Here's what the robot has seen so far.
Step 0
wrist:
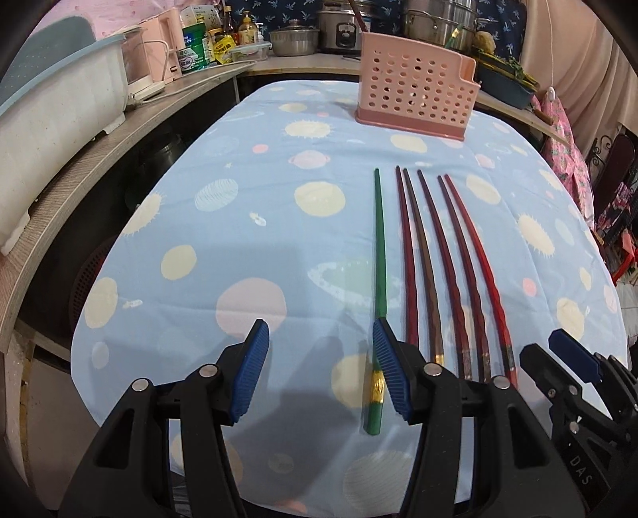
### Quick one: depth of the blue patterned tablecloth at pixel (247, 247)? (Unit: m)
Somewhere near 0.185 m.

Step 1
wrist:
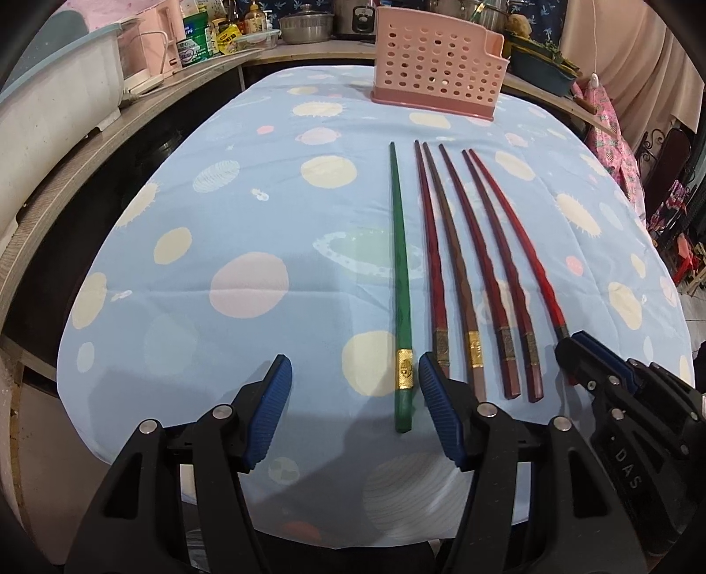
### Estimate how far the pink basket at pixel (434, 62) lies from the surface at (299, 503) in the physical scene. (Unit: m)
Roughly 0.432 m in a straight line.

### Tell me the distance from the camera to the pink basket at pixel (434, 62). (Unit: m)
The pink basket at pixel (434, 62) sits about 0.247 m away.

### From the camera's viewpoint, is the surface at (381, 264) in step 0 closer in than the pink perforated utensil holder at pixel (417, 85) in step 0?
yes

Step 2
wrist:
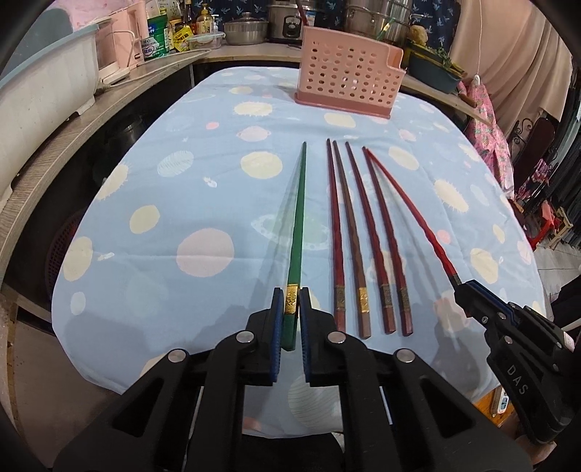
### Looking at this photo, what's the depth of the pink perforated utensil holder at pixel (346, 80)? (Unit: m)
That's 0.299 m.

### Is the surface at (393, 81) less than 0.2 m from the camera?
no

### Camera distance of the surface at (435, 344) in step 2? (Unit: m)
0.142 m or so.

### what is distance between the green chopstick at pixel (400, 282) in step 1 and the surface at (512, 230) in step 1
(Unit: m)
I'd say 0.109 m.

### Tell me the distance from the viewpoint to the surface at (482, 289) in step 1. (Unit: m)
Looks like 0.152 m.

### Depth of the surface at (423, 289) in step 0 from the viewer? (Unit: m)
0.167 m or so.

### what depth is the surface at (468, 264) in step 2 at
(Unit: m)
0.189 m from the camera.

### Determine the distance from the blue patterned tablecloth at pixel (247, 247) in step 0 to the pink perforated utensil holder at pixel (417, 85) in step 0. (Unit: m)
Straight line: 0.310 m.

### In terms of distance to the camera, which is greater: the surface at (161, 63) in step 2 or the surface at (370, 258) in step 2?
That would be the surface at (161, 63) in step 2.

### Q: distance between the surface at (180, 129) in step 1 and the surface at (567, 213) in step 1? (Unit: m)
The distance is about 0.715 m.

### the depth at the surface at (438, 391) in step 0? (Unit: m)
I'd say 0.062 m.

